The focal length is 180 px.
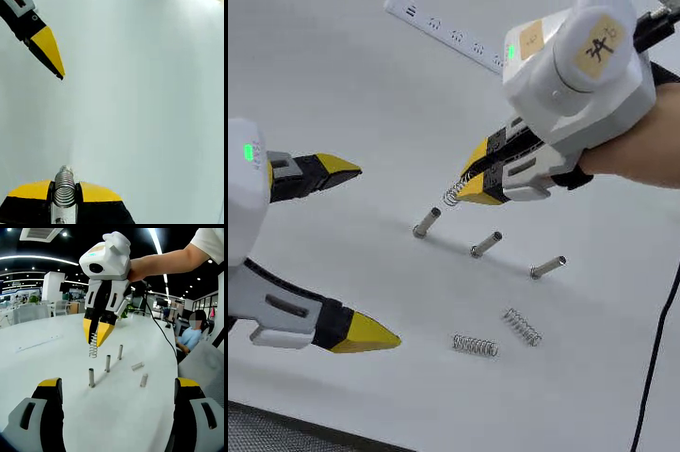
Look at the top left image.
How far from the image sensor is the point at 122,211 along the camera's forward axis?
78 mm

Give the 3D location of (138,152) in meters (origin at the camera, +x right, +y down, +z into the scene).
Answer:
(0.044, 0.062, 0.271)

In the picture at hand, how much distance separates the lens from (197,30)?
0.397 m

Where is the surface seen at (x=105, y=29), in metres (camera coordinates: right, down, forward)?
(-0.006, -0.153, 0.311)

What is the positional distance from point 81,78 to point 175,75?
18.6 cm

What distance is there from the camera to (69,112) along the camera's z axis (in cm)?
25.4

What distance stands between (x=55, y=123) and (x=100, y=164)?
0.291 ft

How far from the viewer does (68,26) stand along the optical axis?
11.48 inches

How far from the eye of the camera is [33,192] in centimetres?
8.1

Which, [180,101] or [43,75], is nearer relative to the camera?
[43,75]

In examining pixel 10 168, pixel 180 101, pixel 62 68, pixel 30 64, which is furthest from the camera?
pixel 180 101

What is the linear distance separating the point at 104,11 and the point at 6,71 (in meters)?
0.229

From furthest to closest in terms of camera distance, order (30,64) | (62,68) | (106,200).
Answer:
(30,64) > (62,68) > (106,200)

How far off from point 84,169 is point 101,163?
0.025m

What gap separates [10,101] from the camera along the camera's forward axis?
0.759 feet

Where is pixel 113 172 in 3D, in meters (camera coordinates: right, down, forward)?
(0.006, 0.088, 0.252)

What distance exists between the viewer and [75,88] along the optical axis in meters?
0.266

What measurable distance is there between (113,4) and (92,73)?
183 millimetres

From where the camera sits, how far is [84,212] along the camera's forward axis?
0.075 meters

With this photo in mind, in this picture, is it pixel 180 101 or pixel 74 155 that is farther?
pixel 180 101

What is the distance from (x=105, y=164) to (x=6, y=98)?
17.8 centimetres

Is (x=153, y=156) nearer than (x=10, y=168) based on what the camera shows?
No

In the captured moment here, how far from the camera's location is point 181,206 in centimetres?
27.2
